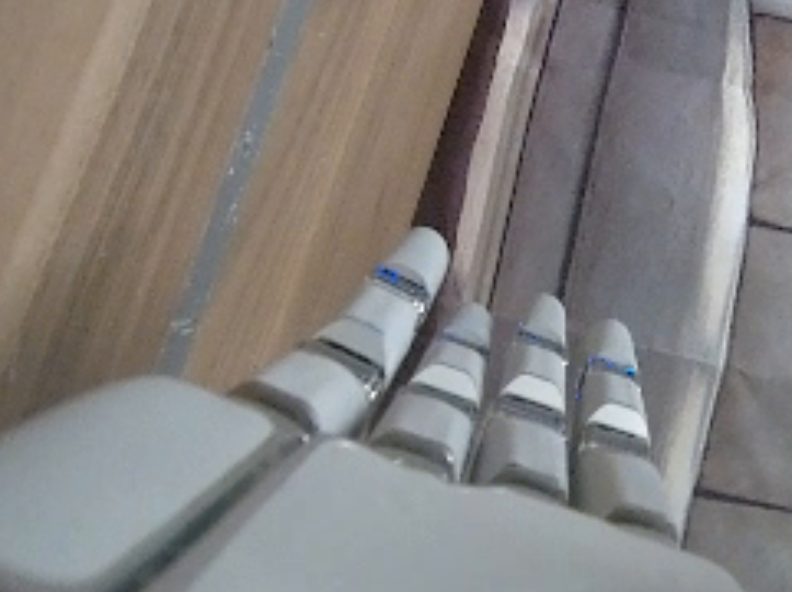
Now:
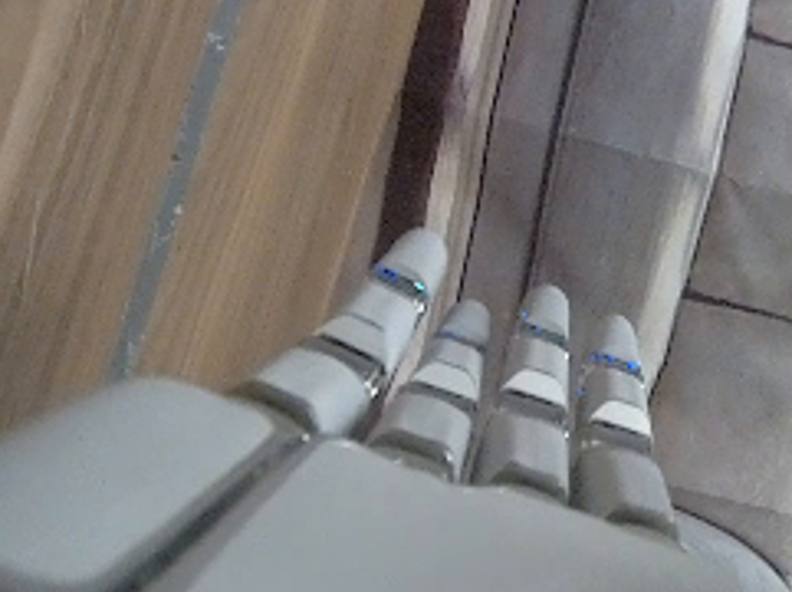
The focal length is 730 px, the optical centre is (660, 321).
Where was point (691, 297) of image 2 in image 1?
[704, 495]
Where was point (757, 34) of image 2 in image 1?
[759, 221]
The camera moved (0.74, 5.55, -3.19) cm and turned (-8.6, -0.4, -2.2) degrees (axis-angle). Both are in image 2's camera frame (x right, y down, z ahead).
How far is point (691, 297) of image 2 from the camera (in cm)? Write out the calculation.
Match in image 1: (704, 495)
Lens distortion: small, but non-square pixels can throw off triangulation
Depth by eye ≈ 57.5 cm
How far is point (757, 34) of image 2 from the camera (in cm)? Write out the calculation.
Match in image 1: (759, 221)
Lens distortion: small, but non-square pixels can throw off triangulation
Depth by eye ≈ 54.8 cm
